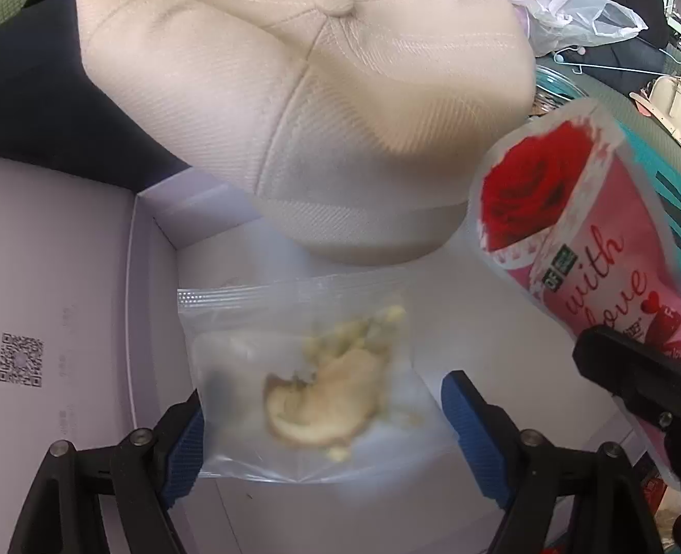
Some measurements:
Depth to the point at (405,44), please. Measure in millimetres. ~127 millimetres.
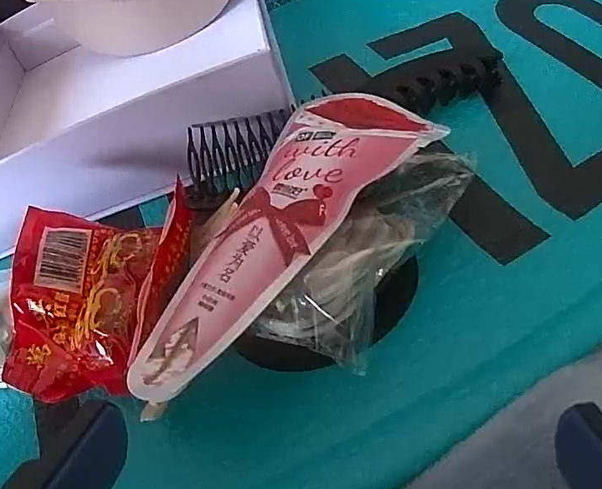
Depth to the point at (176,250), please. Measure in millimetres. ~195 millimetres.
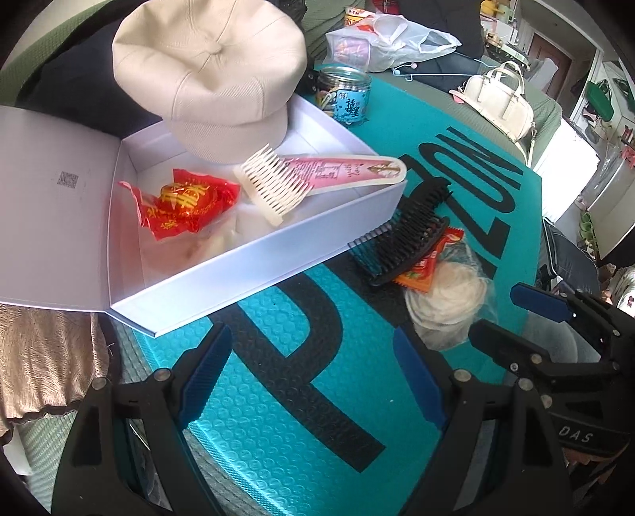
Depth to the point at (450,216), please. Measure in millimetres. ~243 millimetres.
